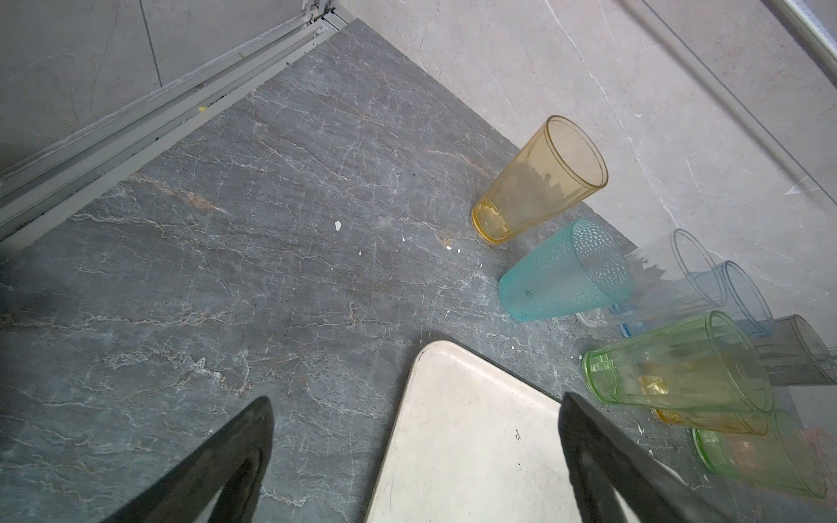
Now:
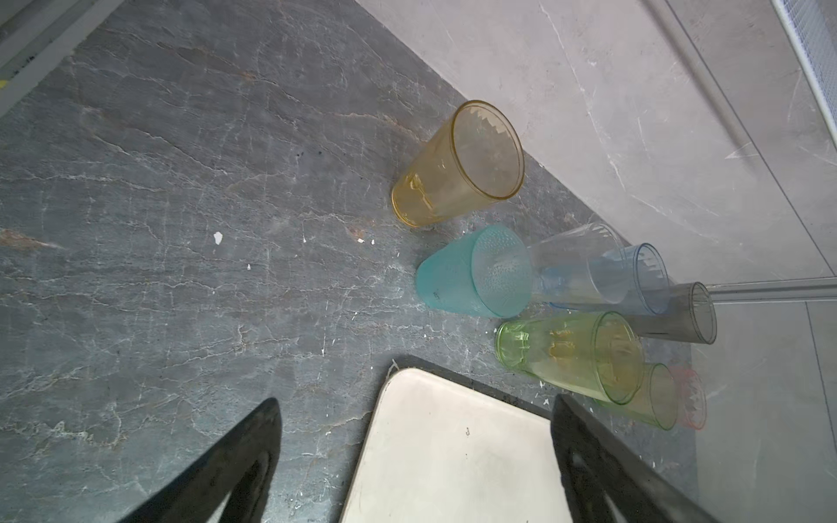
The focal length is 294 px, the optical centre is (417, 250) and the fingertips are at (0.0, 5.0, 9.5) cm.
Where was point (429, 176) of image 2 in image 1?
[521, 177]
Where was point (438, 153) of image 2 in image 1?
[531, 155]
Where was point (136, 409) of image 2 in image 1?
[262, 361]
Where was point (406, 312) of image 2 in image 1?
[493, 320]
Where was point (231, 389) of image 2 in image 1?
[342, 361]
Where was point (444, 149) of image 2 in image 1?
[540, 148]
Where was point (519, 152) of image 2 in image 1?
[599, 160]
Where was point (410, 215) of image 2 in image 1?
[489, 232]
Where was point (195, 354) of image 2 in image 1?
[314, 320]
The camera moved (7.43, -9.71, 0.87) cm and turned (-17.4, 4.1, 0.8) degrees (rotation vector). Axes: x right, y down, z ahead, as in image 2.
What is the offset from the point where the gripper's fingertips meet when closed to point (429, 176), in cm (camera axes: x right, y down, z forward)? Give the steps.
In image 1: (521, 177)
Lens distortion: small
Without the rotation = (521, 177) rotated by (17.4, -4.1, -0.8) degrees = (508, 73)
Parallax in y = 73 - 176 = -103 px
Pixels from centre = 73 - 250 = -177 px
Depth = (focal length × move down - pixels from centre × move ahead) / parallax = (294 × (-9.71) - (-177) × 0.87) / (-103) = (-2854.74 - (-153.99)) / (-103) = -2700.75 / (-103) = 26.2 cm
Right of the camera ≈ 1.1 cm
Down from the camera ≈ -6.2 cm
Offset = (right, down, depth) - fingertips = (1.1, -6.2, 26.2) - (0.0, 5.0, 9.5) = (1.1, -11.2, 16.7) cm
Between the fingers? no
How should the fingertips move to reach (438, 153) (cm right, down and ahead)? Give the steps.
In image 1: (531, 155)
Lens distortion: small
Without the rotation = (531, 155) rotated by (17.4, -4.1, -0.8) degrees = (521, 45)
Parallax in y = 45 - 153 = -108 px
Pixels from centre = 45 - 250 = -205 px
Depth = (focal length × move down - pixels from centre × move ahead) / parallax = (294 × (-9.71) - (-205) × 0.87) / (-108) = (-2854.74 - (-178.35)) / (-108) = -2676.39 / (-108) = 24.8 cm
Right of the camera ≈ 1.7 cm
Down from the camera ≈ -7.6 cm
Offset = (right, down, depth) - fingertips = (1.7, -7.6, 24.8) - (0.0, 5.0, 9.5) = (1.7, -12.6, 15.3) cm
Between the fingers? no
